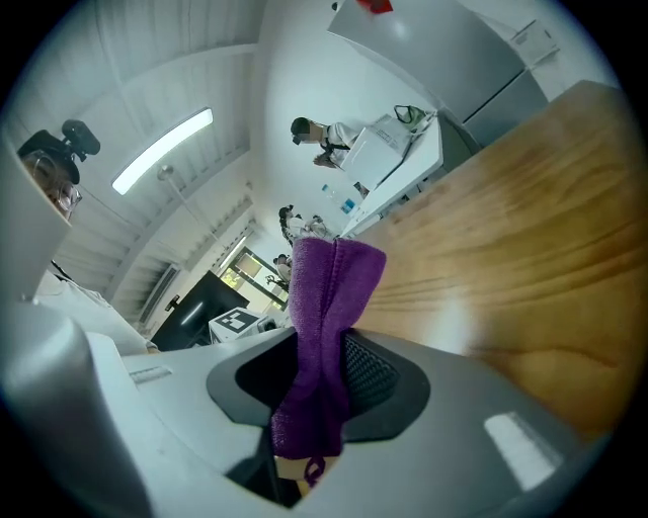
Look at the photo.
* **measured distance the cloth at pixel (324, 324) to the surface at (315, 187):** 8 feet.
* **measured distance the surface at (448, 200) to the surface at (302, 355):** 1 foot.
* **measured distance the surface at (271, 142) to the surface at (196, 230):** 8 feet.
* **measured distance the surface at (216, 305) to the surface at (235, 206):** 9 feet.
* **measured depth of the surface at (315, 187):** 7 feet.
